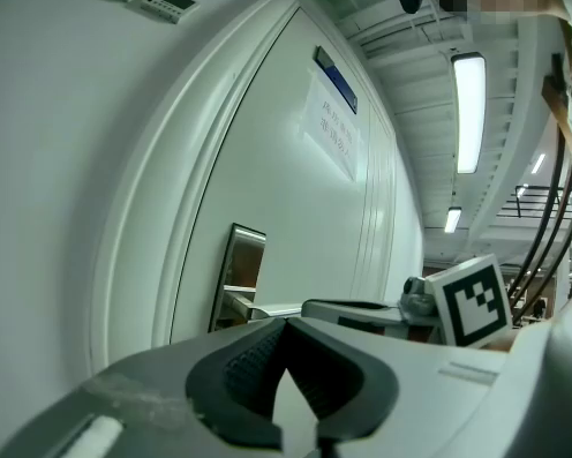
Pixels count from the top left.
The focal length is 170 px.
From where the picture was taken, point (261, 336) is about 0.080 metres away.
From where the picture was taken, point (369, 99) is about 0.754 metres away.
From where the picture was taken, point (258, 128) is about 0.301 metres away.
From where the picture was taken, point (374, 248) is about 0.749 metres away.
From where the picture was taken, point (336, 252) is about 0.513 metres away.
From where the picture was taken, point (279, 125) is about 0.337 metres away.
